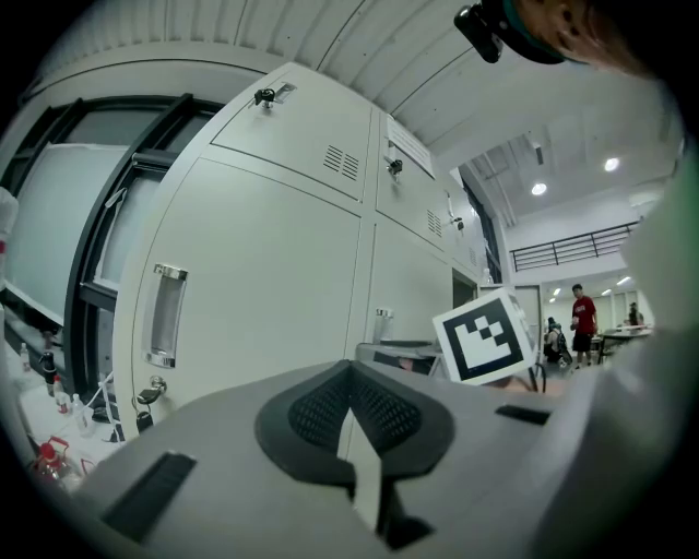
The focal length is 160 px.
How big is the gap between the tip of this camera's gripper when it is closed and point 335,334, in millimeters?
113

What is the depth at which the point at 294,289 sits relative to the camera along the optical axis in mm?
198

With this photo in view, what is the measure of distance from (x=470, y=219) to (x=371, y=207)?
24.10 inches

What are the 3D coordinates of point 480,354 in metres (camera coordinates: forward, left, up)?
(0.102, -0.102, -0.058)

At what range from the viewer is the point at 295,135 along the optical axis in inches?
8.85

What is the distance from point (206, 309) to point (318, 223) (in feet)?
0.582

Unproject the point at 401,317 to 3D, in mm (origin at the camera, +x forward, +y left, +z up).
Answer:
(287, -96, -68)

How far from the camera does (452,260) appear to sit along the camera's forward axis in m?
0.436

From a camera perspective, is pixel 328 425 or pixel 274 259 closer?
pixel 328 425

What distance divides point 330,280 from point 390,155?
1.205ft

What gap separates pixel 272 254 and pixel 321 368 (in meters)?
0.148

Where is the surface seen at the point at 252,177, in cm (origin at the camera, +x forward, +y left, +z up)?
(18.4, 12.9, 13.8)

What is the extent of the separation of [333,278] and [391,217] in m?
0.183

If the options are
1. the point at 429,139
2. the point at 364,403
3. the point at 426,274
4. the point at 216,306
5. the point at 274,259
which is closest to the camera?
the point at 364,403

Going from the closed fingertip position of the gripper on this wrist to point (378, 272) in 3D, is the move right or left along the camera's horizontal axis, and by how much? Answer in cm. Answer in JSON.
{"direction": "right", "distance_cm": 4.2}

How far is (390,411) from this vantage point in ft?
0.224

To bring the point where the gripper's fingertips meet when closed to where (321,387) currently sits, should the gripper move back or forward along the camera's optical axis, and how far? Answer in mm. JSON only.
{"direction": "back", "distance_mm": 34}

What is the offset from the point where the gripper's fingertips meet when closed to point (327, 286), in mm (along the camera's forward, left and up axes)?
(111, 37, 44)

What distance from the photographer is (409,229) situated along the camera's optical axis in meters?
0.338

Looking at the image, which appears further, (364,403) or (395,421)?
(364,403)

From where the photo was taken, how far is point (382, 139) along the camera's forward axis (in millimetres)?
355

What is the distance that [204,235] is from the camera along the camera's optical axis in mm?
149

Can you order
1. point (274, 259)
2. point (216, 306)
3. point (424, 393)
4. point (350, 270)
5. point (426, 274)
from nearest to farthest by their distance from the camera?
point (424, 393), point (216, 306), point (274, 259), point (350, 270), point (426, 274)

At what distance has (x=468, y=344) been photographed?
11.0 centimetres

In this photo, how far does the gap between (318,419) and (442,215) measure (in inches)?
21.91

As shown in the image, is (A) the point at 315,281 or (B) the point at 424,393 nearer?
(B) the point at 424,393

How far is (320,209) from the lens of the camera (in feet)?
0.762
